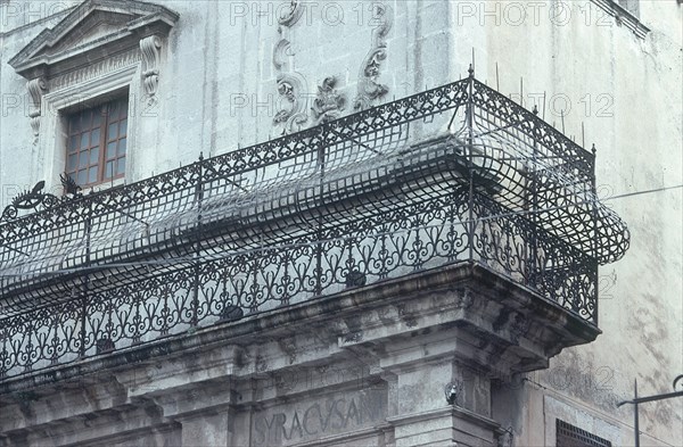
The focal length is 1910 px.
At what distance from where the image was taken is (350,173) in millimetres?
16812

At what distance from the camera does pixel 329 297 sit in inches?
636

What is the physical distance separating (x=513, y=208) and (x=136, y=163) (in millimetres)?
4646

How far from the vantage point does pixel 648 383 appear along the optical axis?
18.7 m

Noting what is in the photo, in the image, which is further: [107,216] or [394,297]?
[107,216]

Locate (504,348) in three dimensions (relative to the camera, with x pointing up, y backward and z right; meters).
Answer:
(-1.06, -16.23, 1.39)

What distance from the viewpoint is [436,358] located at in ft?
52.4

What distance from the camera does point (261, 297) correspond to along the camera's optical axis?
1698cm

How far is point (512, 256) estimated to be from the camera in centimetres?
1627

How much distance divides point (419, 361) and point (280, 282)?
173 cm

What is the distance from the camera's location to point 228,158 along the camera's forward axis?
57.8ft

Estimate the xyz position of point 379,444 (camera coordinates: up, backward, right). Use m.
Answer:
(-1.89, -16.38, 0.33)

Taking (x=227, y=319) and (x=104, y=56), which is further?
(x=104, y=56)

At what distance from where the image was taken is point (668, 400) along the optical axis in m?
18.9

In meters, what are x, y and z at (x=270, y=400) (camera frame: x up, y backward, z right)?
(-1.60, -17.19, -0.64)

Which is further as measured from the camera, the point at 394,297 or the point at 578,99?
the point at 578,99

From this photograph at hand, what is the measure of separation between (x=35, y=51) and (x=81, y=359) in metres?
4.20

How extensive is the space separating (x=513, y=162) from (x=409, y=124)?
986 millimetres

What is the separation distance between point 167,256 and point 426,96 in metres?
3.05

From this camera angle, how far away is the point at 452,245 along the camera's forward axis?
15820 mm

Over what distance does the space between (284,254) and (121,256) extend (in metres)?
1.88
